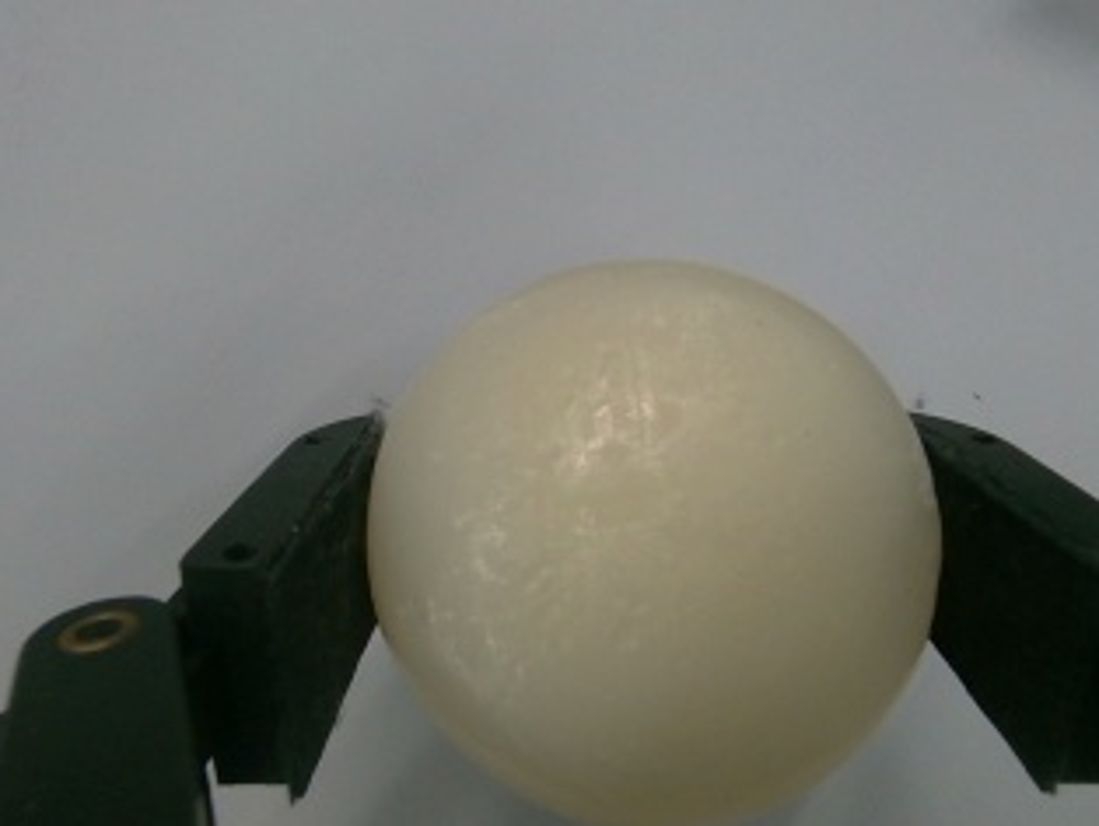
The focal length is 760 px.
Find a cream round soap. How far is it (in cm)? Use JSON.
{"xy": [656, 526], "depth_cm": 7.2}
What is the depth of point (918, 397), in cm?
15.2
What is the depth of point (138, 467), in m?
0.145
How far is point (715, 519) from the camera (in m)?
0.072
